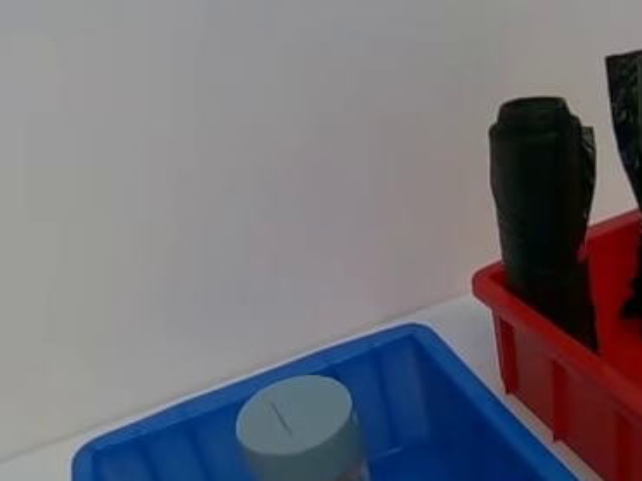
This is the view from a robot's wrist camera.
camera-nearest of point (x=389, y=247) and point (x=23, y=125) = Point (x=23, y=125).
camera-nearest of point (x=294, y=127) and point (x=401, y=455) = Point (x=401, y=455).
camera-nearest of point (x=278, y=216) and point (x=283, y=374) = Point (x=283, y=374).
